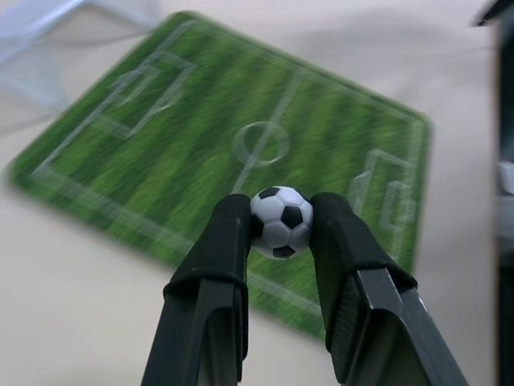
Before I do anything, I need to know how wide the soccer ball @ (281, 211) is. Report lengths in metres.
Close to 0.017 metres.
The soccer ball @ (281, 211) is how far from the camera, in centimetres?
I'd estimate 8.5 centimetres.
